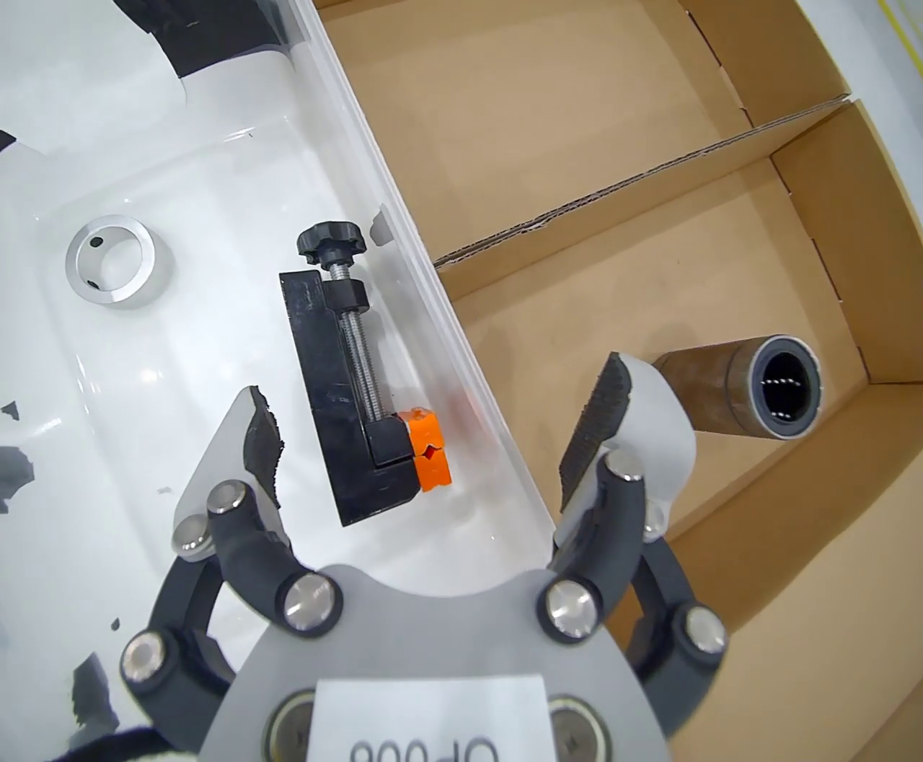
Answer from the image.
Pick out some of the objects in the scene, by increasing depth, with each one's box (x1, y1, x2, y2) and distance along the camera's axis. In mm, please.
- black clamp: [280, 222, 420, 526], 141 mm
- metal cylinder tube: [655, 335, 822, 439], 172 mm
- silver metal ring: [65, 215, 156, 305], 182 mm
- white plastic tray: [0, 0, 553, 760], 183 mm
- brown cardboard box: [321, 0, 923, 761], 226 mm

